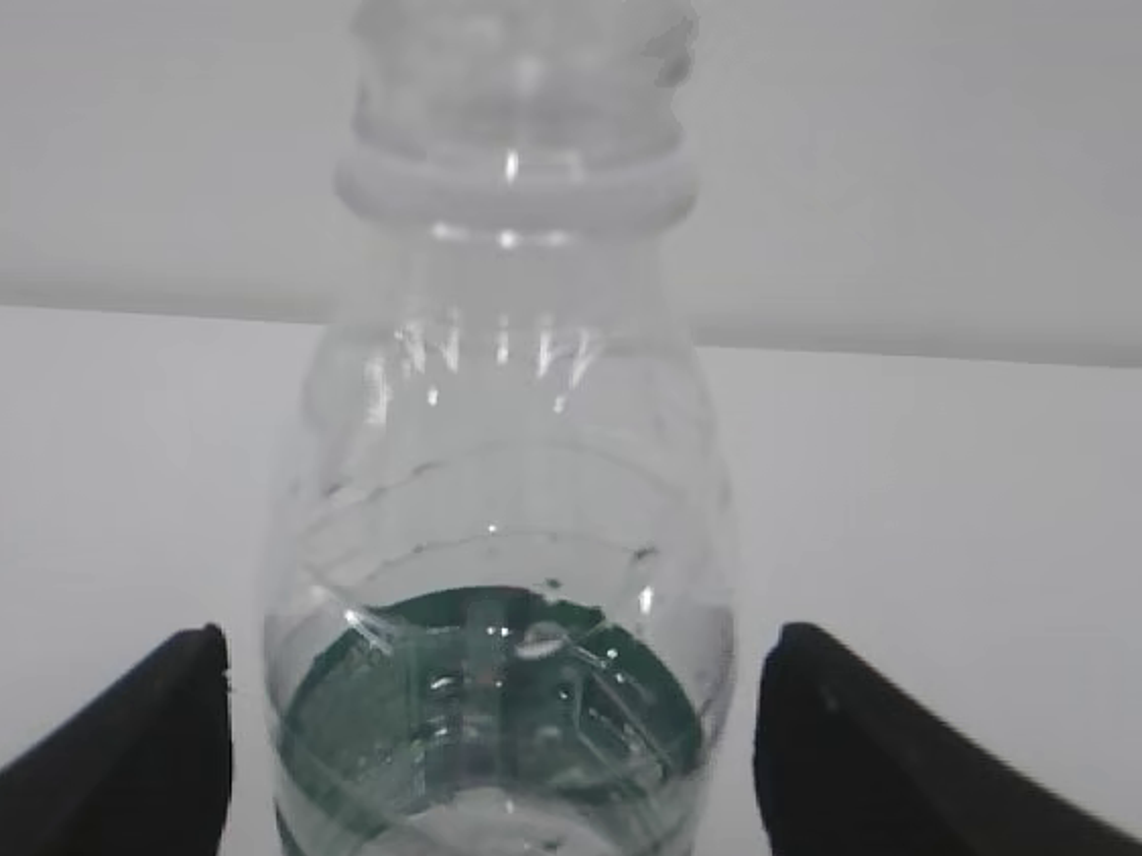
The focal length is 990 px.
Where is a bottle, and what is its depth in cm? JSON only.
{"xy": [484, 533], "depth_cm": 30.5}
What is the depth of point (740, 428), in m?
0.36
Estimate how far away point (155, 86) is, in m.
0.40
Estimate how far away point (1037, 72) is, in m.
0.38
